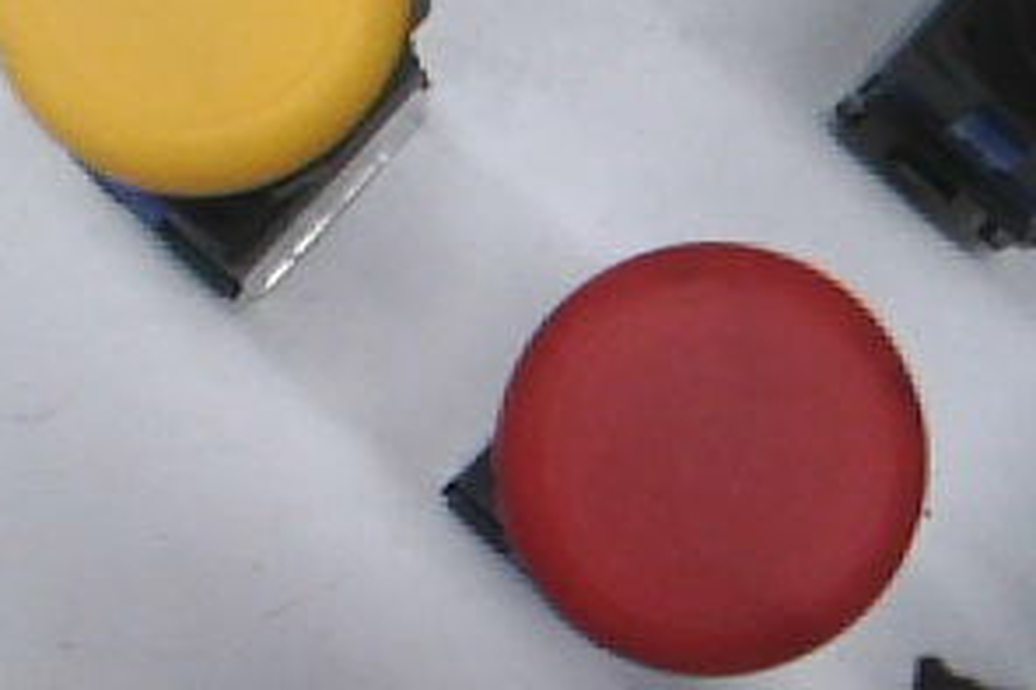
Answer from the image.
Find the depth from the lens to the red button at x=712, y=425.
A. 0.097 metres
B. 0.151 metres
B. 0.151 metres
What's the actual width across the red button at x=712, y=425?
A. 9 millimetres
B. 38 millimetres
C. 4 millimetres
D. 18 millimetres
B. 38 millimetres
